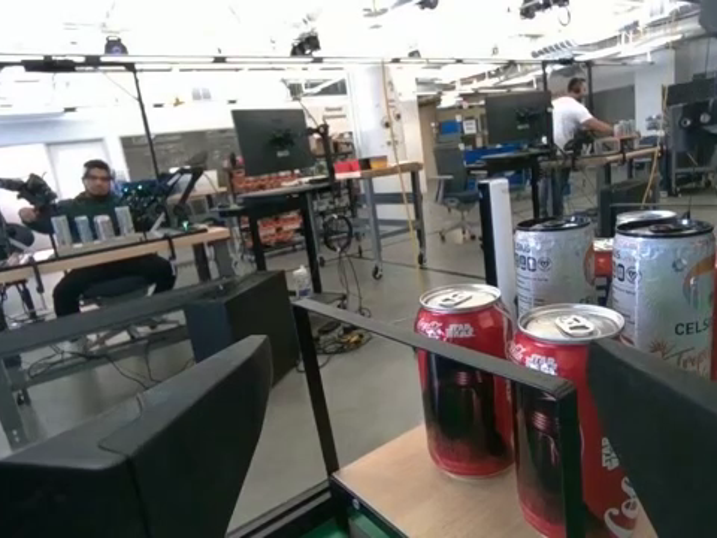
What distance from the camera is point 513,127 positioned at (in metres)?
3.016

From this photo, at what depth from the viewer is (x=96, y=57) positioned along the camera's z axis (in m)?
3.755

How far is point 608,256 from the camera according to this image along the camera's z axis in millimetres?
387

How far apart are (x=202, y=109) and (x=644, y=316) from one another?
175.51 inches

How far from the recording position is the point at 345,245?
433.9 centimetres

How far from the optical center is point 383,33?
4.276 meters

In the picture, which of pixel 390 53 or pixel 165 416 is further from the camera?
pixel 390 53

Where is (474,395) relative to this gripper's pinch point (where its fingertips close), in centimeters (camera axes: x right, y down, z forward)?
(5.9, 6.2, 20.2)

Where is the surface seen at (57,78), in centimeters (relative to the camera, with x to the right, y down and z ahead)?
(-233.2, -147.8, 387.8)

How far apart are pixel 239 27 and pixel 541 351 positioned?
4.460 m

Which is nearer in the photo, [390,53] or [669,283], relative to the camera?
[669,283]

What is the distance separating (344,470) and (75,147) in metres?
4.420

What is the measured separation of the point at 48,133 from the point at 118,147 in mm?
488

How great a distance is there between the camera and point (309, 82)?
4.475 m

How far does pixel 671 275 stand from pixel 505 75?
15.801 ft

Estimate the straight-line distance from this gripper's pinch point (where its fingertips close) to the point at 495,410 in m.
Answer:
0.232

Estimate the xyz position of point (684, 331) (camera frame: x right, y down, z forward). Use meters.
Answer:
(0.192, 0.036, 0.270)

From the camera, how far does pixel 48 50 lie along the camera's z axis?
3664mm

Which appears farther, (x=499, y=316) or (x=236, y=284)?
(x=236, y=284)

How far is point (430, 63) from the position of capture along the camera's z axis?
14.454 feet

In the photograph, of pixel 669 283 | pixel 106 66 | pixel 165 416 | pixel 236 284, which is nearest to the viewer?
pixel 165 416

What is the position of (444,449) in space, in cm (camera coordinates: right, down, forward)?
(6.0, 12.5, 33.1)

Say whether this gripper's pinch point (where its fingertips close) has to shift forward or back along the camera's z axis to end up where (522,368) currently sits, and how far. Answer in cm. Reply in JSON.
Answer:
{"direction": "forward", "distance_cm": 6.9}

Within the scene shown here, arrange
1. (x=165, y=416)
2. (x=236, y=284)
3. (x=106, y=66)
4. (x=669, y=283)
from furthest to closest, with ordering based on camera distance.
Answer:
(x=106, y=66)
(x=236, y=284)
(x=669, y=283)
(x=165, y=416)

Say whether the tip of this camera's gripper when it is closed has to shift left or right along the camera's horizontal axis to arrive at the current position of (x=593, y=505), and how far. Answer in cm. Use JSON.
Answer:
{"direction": "right", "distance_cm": 10.7}

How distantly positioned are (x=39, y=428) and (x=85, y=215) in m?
1.198

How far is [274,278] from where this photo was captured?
2.729 m
